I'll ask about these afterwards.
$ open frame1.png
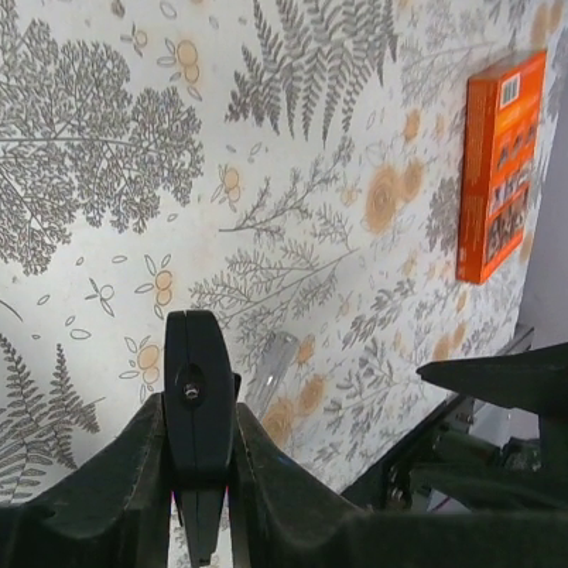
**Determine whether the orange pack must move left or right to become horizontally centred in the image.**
Left.

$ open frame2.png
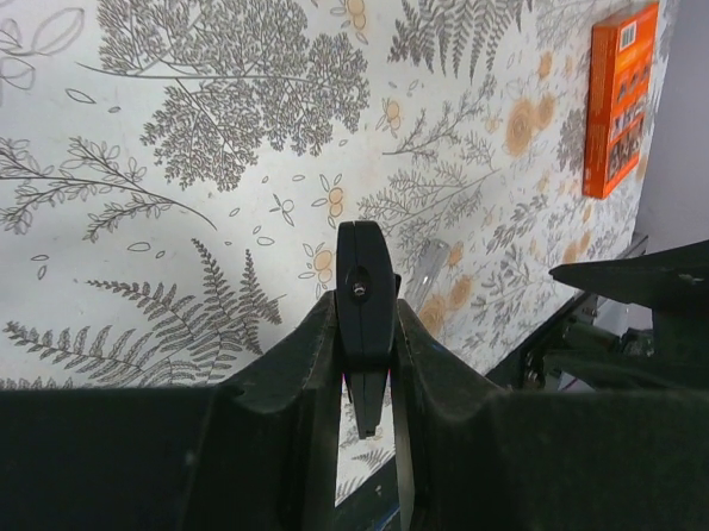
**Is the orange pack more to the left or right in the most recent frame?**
Right.

